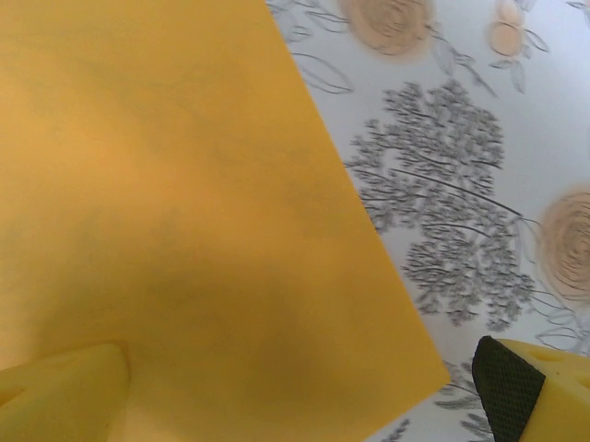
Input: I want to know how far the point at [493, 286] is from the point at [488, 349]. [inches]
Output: Approximately 1.5 inches.
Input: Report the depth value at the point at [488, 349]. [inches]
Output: Roughly 3.5 inches.
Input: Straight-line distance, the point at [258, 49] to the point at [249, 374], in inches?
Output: They're about 3.6 inches apart.
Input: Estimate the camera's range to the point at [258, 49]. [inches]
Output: The camera is 4.0 inches from the point at [258, 49].
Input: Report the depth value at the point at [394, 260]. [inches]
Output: Roughly 4.4 inches from the viewpoint.
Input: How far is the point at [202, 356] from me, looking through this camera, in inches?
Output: It's 3.9 inches away.
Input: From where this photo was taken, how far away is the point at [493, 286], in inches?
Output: 4.7 inches.
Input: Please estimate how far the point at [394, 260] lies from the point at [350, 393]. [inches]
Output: Roughly 1.7 inches.
